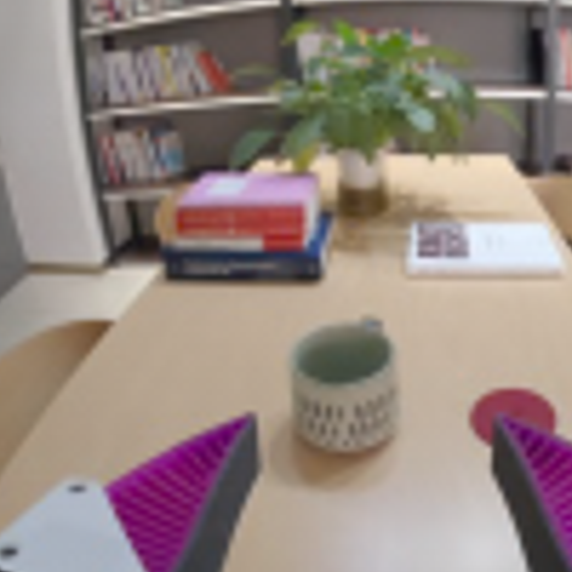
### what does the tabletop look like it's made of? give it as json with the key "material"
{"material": "wood"}

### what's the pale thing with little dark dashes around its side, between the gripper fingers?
it's a mug with a greenish inside.

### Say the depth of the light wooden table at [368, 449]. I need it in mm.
446

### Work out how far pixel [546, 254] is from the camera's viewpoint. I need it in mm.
692

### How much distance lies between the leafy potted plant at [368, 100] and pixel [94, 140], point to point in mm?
2052

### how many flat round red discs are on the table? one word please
one

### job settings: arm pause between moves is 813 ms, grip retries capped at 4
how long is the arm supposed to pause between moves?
the arm should pause for 813 ms between moves.

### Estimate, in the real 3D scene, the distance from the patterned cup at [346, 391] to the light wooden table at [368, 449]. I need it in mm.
86

